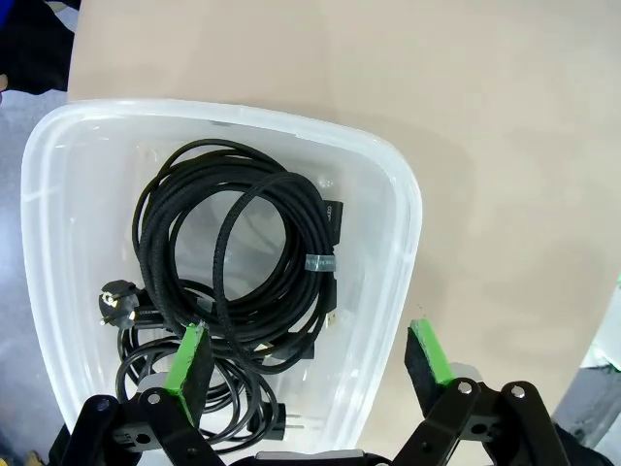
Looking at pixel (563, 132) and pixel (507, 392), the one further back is pixel (563, 132).
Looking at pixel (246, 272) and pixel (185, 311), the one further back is pixel (246, 272).
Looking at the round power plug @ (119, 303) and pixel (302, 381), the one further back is pixel (302, 381).
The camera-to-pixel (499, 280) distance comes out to thirty centimetres.
